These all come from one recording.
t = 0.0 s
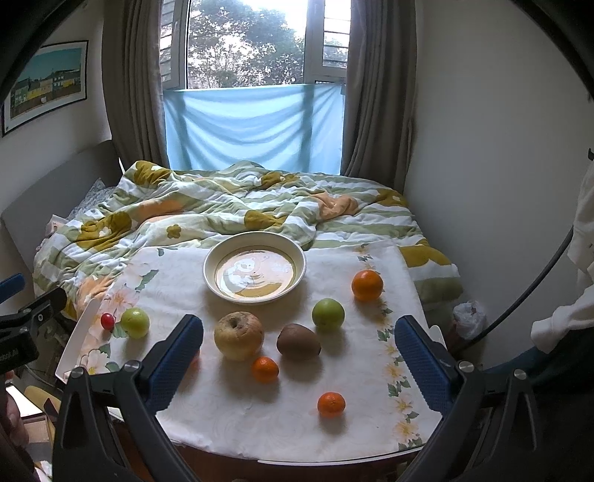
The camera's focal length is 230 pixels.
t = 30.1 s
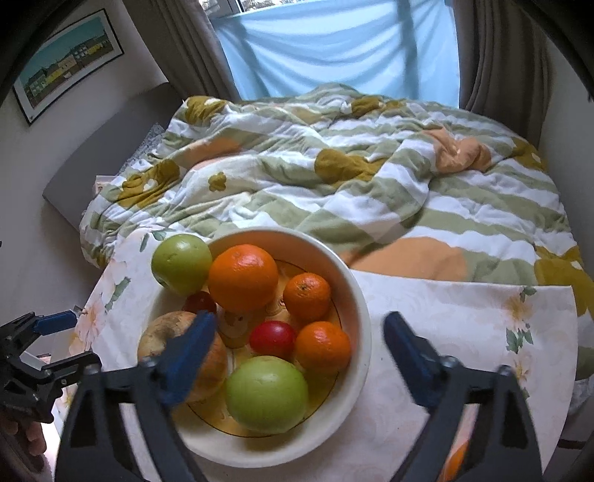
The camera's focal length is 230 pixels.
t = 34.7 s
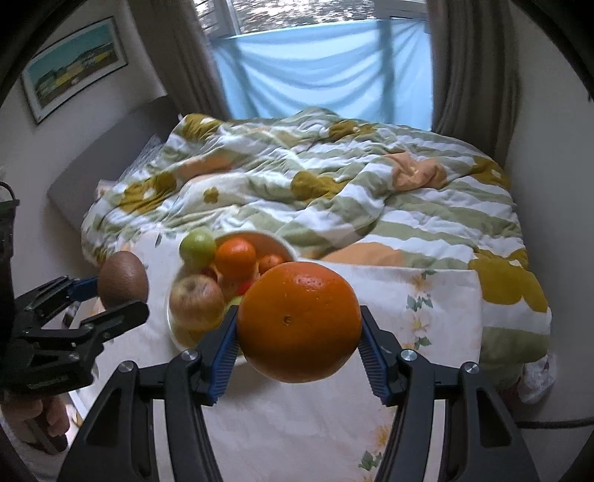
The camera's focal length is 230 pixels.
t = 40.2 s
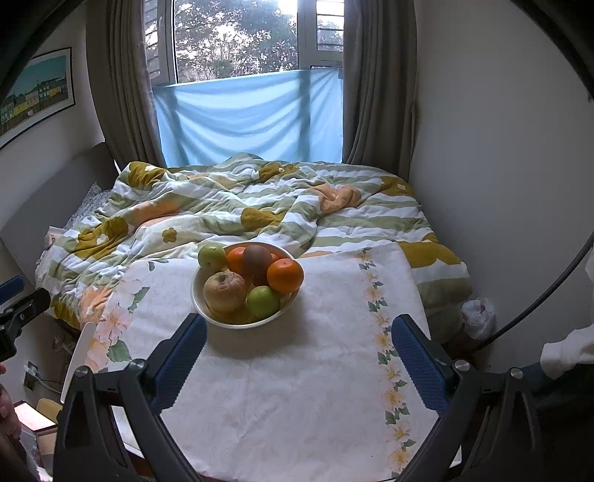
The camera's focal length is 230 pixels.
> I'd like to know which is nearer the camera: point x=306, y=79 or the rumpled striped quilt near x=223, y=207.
rumpled striped quilt near x=223, y=207
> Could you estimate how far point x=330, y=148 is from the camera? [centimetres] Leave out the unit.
148.3
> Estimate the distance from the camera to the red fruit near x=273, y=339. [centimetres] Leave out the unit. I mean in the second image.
15.0
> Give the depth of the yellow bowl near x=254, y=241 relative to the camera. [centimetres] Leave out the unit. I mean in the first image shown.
50.5
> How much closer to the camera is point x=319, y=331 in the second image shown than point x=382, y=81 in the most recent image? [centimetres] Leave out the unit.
85.5
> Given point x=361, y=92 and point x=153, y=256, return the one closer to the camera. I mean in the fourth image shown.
point x=153, y=256
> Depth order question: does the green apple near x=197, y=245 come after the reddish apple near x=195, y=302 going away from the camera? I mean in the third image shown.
yep
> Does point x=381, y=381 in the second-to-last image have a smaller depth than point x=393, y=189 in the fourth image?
yep
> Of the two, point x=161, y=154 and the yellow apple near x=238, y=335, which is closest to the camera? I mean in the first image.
yellow apple near x=238, y=335
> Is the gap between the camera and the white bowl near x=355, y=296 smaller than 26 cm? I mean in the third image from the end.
yep
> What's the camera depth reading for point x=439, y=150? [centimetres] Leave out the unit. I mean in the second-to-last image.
75.1
